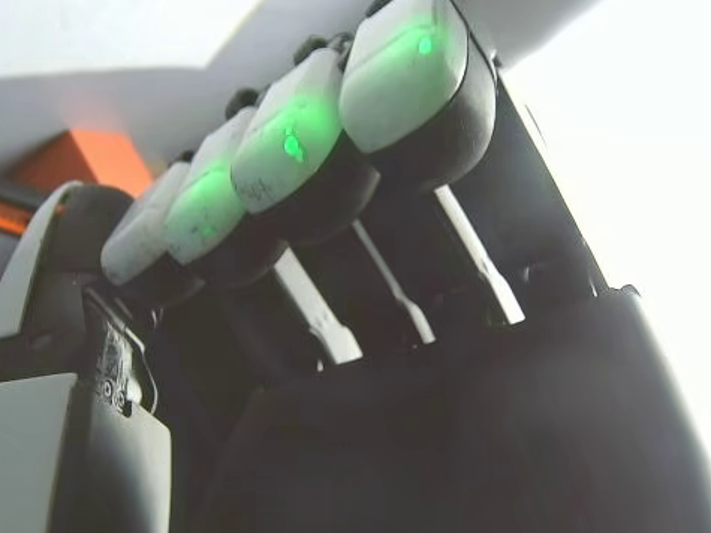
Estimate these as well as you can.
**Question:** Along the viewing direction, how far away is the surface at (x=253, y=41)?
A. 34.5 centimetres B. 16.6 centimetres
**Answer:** A

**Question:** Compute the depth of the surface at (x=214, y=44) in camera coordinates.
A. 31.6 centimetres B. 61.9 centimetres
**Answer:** A

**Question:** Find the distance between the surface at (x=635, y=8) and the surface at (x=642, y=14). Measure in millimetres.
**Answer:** 6 millimetres

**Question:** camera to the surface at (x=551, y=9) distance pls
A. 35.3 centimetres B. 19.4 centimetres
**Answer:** A

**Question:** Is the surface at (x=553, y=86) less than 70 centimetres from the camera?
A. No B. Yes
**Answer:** B

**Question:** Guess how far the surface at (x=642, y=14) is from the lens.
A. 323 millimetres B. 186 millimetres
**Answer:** A

